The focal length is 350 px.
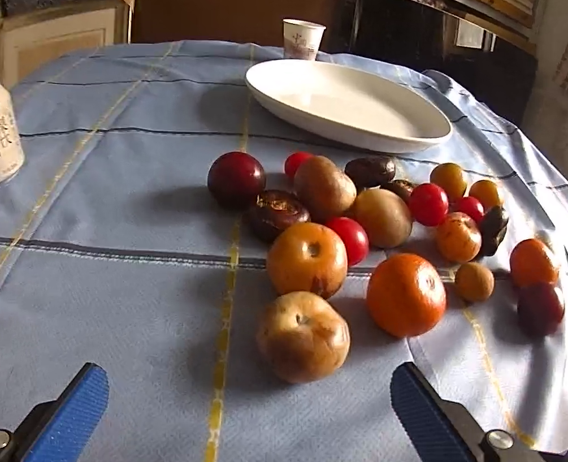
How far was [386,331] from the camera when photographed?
0.179 metres

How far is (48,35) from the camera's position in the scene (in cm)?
100.1

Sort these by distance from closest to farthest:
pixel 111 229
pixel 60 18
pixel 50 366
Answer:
pixel 50 366, pixel 111 229, pixel 60 18

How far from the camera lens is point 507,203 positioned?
0.342 meters

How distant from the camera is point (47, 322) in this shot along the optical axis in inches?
6.03

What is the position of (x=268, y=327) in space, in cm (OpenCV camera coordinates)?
(-0.7, 4.2, 14.9)

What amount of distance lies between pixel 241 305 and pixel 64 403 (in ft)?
0.392

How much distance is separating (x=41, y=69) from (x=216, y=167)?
52.1 cm

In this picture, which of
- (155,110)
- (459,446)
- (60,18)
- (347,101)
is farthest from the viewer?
(60,18)

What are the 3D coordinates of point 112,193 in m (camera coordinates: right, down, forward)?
(-0.129, -0.031, 0.242)

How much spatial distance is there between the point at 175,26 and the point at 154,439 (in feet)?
4.686

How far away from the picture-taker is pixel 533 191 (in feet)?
1.256

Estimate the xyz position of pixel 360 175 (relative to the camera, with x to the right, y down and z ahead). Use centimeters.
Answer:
(6.2, -4.5, 27.5)

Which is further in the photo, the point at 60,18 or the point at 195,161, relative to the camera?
the point at 60,18

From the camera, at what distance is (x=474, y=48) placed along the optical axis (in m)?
1.216

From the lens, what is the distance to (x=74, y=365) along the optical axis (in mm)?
139

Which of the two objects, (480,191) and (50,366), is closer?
(50,366)

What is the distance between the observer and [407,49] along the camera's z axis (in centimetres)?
123.0

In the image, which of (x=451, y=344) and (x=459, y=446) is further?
(x=451, y=344)

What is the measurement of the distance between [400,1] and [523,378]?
1.410 metres

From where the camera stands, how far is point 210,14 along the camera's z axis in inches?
45.69

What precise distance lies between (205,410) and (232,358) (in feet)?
0.101

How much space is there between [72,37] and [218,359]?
1452 millimetres
